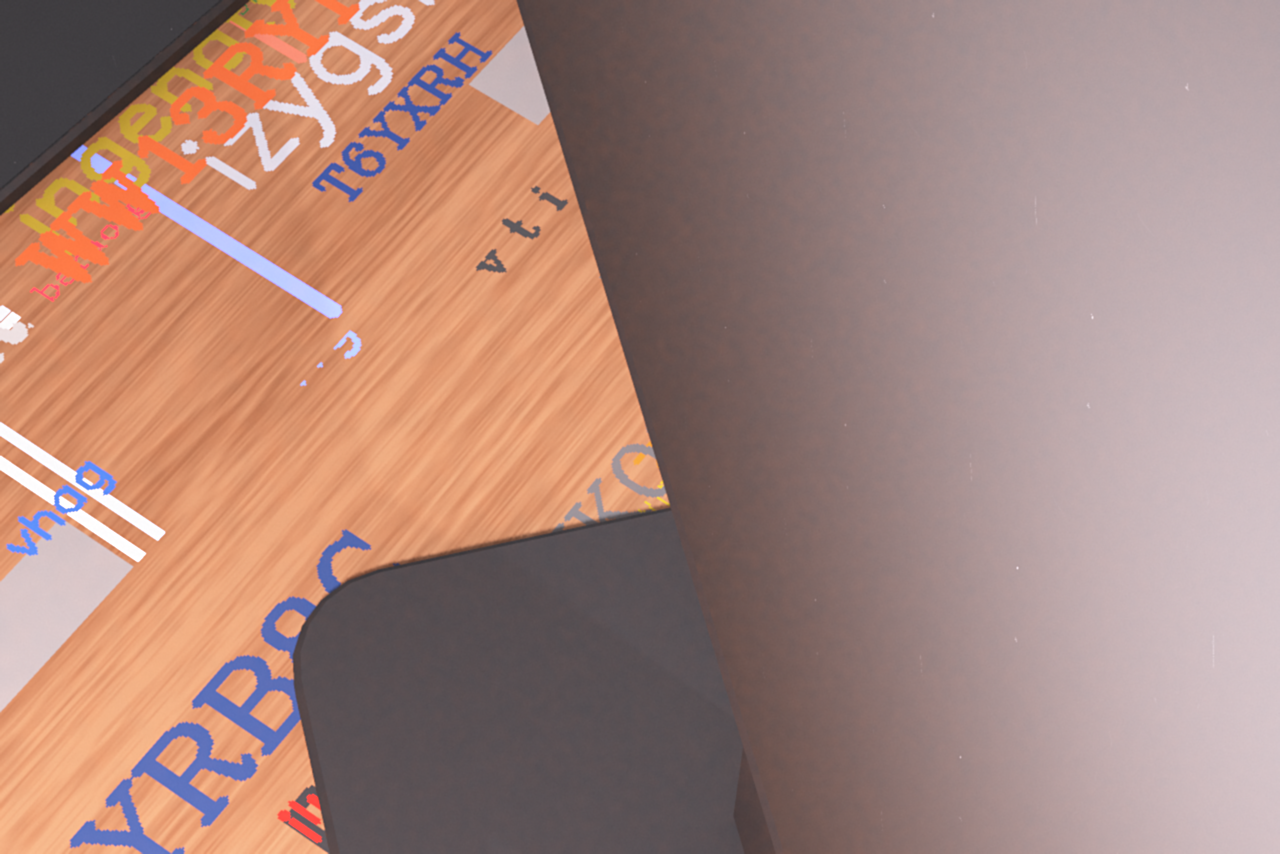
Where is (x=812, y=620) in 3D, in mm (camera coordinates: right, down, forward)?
(28, 32, 471)

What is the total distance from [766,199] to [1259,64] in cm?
20.1

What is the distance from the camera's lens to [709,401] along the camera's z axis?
1.710 feet

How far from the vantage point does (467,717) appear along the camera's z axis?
26.12 inches

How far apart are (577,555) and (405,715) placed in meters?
0.06

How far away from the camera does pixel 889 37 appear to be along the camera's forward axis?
0.35 metres

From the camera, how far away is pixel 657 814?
2.140 feet

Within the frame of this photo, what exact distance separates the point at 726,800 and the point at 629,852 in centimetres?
2.6

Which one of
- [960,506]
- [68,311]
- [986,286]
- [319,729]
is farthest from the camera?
[68,311]

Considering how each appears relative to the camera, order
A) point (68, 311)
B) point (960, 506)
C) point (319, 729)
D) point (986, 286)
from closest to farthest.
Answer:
1. point (986, 286)
2. point (960, 506)
3. point (319, 729)
4. point (68, 311)

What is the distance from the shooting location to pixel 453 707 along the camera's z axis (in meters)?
0.67

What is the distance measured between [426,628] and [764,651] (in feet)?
0.57

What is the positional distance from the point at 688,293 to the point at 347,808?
18.7 cm

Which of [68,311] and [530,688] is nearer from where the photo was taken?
[530,688]

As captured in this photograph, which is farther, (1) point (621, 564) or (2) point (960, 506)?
(1) point (621, 564)

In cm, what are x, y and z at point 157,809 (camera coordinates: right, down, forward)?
(-11.1, 8.8, 66.0)

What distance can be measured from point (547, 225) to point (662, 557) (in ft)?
0.35

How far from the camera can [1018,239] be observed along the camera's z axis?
318 mm

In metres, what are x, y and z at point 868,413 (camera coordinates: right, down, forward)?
(0.032, -0.002, 0.403)

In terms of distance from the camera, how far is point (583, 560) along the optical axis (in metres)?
0.69

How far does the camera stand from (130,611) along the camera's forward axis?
2.252ft

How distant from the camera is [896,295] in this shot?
37.5 centimetres
